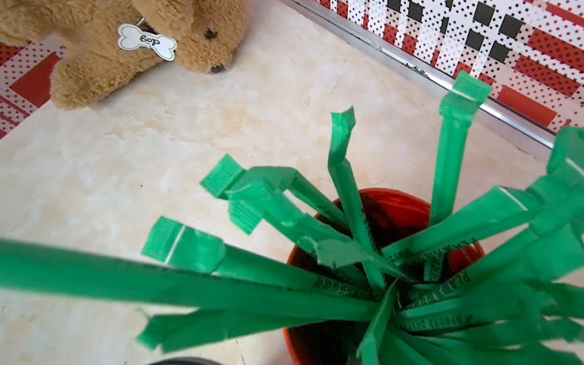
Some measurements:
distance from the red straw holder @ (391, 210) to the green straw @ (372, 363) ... 102 millimetres
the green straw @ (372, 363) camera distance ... 84 millimetres
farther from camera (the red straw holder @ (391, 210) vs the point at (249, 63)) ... The point at (249, 63)
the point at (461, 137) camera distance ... 117 millimetres
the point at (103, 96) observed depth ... 431 millimetres
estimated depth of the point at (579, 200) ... 88 millimetres
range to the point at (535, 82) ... 315 millimetres
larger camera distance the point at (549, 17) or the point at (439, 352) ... The point at (549, 17)
